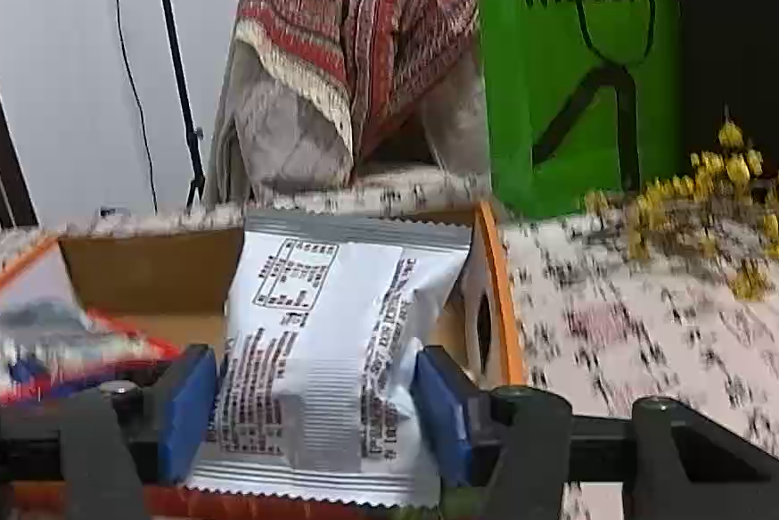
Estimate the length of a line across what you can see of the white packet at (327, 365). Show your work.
Actual span ~ 5.7 cm
Edges: (311, 497), (346, 217)
Apparent span = sqrt((346 - 311)**2 + (497 - 217)**2) = 282 px
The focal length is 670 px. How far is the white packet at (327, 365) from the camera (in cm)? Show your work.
Depth = focal length * actual span / apparent span = 670 * 5.7 / 282 = 13.5 cm
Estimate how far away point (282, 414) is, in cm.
12.3
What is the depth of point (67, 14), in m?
1.626
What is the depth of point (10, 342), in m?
0.333
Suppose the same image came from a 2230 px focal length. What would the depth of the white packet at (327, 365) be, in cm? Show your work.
Depth = focal length * actual span / apparent span = 2230 * 5.7 / 282 = 45.1 cm
